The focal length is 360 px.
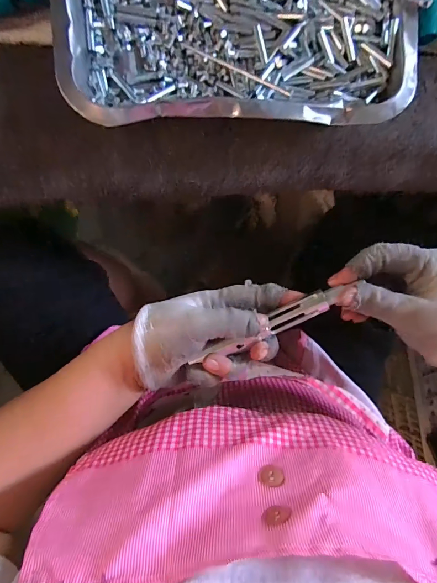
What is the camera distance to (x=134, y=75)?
0.918 feet

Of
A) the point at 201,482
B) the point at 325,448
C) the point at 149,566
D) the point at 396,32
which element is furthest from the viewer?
the point at 396,32

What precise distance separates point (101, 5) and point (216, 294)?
22.1cm

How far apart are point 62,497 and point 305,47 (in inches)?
13.96

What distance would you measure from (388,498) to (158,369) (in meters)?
0.175

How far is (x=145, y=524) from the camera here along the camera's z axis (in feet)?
0.624

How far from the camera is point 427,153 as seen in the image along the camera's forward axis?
318 millimetres

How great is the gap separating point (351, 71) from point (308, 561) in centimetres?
32.9

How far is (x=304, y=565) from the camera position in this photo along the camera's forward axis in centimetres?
17.6

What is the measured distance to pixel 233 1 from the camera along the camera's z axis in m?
0.281

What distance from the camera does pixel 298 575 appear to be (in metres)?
0.172

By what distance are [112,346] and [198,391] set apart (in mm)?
137

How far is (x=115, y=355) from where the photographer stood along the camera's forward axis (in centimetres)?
27.4

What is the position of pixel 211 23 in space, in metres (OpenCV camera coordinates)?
(-0.004, -0.194, 0.284)

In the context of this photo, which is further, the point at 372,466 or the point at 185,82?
the point at 185,82

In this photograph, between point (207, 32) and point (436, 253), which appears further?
point (207, 32)

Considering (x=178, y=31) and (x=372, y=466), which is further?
(x=178, y=31)

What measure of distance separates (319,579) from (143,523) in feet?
0.319

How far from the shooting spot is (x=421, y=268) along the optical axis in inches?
10.14

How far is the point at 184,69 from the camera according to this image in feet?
0.937

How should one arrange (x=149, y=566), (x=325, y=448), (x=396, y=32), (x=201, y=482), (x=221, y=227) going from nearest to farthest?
(x=149, y=566) < (x=201, y=482) < (x=325, y=448) < (x=396, y=32) < (x=221, y=227)

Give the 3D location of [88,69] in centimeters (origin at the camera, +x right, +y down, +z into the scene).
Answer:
(-9.1, -15.3, 26.9)

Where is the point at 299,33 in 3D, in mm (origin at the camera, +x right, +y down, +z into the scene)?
(60, -185, 280)
